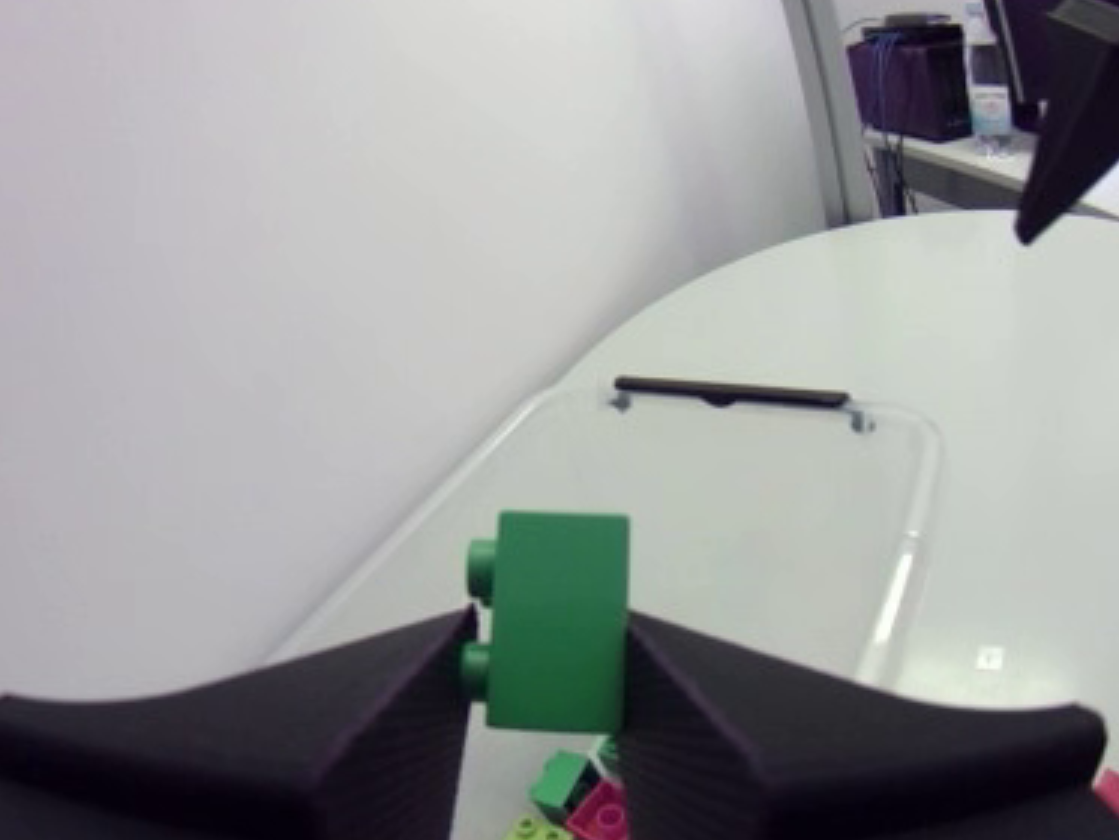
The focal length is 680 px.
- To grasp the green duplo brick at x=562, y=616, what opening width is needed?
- 1.9 centimetres
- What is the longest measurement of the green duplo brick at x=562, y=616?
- 3.1 centimetres
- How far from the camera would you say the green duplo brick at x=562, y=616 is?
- 9.1 centimetres
